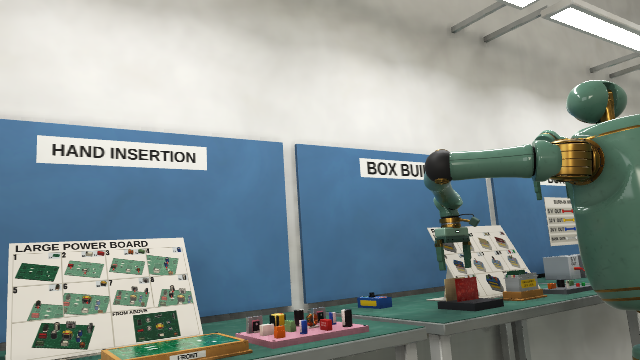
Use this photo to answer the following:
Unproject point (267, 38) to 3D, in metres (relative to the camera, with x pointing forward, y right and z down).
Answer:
(1.884, -0.205, -0.552)

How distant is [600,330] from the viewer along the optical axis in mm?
2804

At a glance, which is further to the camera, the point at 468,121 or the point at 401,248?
the point at 468,121

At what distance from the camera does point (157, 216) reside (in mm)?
1522

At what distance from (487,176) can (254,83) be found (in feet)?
3.106

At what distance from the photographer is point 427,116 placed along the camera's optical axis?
230.8cm

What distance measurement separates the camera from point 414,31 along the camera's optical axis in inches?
92.92

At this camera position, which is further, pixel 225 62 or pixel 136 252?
pixel 225 62

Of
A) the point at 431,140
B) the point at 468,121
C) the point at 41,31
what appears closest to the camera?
the point at 41,31

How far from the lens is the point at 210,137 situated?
5.461 feet

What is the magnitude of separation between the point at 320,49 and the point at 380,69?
1.065 ft

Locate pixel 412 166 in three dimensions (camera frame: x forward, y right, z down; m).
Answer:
(2.171, 0.416, -0.061)

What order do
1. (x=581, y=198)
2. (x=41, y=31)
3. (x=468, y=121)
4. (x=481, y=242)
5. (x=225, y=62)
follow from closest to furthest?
(x=581, y=198) → (x=41, y=31) → (x=225, y=62) → (x=481, y=242) → (x=468, y=121)

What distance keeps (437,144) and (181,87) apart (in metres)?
1.237

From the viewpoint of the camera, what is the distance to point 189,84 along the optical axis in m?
1.675

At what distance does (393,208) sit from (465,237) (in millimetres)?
529

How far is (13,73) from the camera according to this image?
138.7cm

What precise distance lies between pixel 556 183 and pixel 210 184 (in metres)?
2.076

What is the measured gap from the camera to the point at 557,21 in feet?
7.798

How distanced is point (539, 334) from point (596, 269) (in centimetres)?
143.5

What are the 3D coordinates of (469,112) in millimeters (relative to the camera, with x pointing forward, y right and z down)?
(2486, 770, -348)

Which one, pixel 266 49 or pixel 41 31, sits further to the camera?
pixel 266 49

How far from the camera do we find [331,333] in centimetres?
110.0
